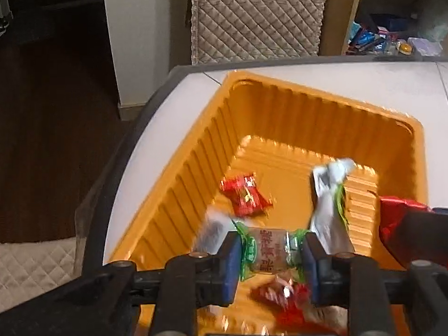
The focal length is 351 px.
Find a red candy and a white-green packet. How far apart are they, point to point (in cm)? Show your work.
Red candy: at (246, 194), depth ~ 31.9 cm
White-green packet: at (332, 205), depth ~ 30.7 cm
Offset across the image ~ 7.8 cm
Depth offset = 31.9 - 30.7 = 1.2 cm
Distance = sqrt(offset across the image**2 + depth offset**2) = sqrt(7.8**2 + 1.2**2) = 7.9 cm
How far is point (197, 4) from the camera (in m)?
0.96
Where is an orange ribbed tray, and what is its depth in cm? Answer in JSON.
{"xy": [207, 158], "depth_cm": 31.5}
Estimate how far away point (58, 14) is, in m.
2.15
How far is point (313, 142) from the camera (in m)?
0.39
